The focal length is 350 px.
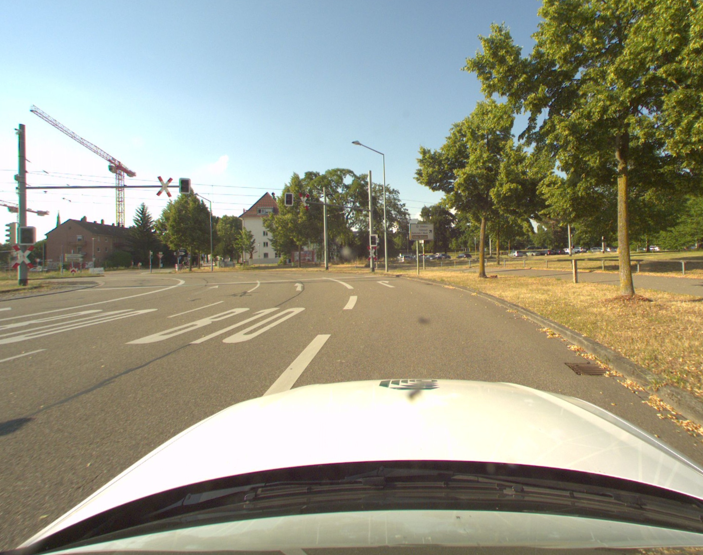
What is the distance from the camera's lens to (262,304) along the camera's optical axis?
1192cm

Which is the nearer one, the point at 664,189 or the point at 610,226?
the point at 664,189

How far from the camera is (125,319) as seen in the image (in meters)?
9.98

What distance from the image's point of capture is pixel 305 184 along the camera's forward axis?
49.9m

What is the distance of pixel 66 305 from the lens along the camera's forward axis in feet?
45.2

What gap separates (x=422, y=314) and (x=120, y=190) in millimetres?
22273

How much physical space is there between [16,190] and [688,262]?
36572 millimetres

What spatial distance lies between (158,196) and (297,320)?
773 inches

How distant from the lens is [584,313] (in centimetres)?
696

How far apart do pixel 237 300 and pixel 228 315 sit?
11.2 feet

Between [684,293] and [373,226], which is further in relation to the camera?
[373,226]

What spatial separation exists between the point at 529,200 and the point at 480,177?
3.09m

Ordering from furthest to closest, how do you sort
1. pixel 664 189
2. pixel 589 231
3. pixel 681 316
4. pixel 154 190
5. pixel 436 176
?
pixel 154 190 > pixel 589 231 > pixel 436 176 > pixel 664 189 > pixel 681 316

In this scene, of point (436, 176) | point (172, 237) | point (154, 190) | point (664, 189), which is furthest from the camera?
point (172, 237)

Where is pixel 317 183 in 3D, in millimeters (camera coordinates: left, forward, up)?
(4102, 46791, 12256)

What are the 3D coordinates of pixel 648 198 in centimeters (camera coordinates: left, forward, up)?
(-1464, 1515, 377)

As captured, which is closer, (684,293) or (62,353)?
(62,353)

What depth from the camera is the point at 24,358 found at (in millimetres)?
6575

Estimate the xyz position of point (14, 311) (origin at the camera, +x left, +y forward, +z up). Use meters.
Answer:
(10.20, 12.76, -0.94)

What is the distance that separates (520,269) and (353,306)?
1764cm

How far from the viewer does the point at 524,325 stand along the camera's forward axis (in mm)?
6705

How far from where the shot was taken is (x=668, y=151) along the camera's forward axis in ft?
17.5

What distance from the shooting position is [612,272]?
16.2 m
